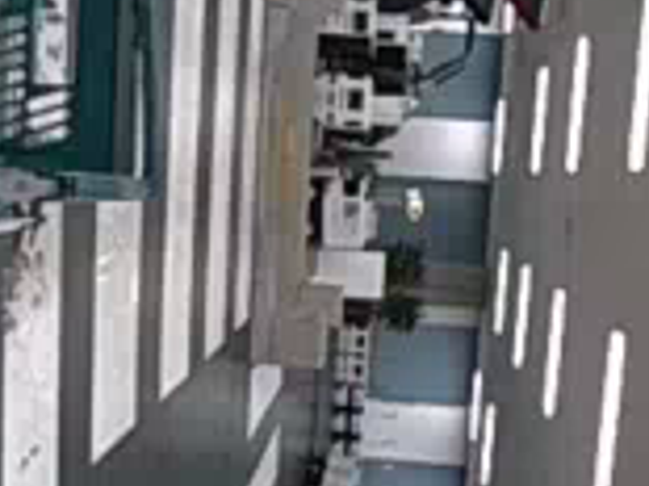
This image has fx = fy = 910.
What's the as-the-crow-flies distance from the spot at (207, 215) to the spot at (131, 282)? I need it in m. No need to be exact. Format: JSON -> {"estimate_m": 1.39}
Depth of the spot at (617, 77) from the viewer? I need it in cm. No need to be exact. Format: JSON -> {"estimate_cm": 718}
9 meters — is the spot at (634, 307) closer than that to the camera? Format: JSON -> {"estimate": true}
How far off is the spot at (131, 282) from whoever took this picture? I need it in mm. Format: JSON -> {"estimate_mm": 3600}
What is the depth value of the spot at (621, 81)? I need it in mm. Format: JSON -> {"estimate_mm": 6985}
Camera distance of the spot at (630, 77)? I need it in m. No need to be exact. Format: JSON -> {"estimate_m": 6.82}
